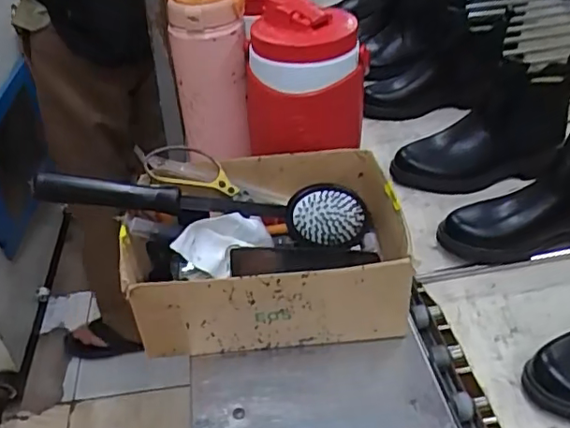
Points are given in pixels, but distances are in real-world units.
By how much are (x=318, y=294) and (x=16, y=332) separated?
1161 mm

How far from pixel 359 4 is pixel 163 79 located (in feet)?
1.921

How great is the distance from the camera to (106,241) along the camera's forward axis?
1.568 m

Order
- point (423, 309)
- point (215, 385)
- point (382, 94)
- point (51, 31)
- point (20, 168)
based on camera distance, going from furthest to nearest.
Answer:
point (20, 168), point (51, 31), point (382, 94), point (423, 309), point (215, 385)

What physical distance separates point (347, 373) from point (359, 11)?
3.166 feet

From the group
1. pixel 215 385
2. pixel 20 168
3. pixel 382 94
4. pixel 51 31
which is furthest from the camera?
pixel 20 168

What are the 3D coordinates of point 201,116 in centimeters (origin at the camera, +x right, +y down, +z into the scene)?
(-11.3, -13.2, 76.3)

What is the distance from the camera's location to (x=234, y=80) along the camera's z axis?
2.389 ft

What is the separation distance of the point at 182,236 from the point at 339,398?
0.696 feet

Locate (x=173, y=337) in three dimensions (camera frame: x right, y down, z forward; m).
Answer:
(-0.108, 0.120, 0.550)

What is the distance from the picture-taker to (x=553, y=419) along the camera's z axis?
533 mm

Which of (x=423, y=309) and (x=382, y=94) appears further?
(x=382, y=94)

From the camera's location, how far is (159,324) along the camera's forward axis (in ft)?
1.766

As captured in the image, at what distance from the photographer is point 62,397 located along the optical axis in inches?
54.29

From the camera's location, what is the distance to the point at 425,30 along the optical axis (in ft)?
3.490

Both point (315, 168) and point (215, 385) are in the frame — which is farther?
point (315, 168)

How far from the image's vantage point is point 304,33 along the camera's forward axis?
63.1cm

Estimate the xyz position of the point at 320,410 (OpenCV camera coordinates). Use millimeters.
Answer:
(32, 179, 520)

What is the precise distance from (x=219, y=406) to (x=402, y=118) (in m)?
0.615

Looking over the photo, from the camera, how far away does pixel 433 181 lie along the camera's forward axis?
0.811m

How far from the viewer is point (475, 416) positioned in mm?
544

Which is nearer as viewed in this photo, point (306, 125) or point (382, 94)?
point (306, 125)

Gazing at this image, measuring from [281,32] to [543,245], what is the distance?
0.396m
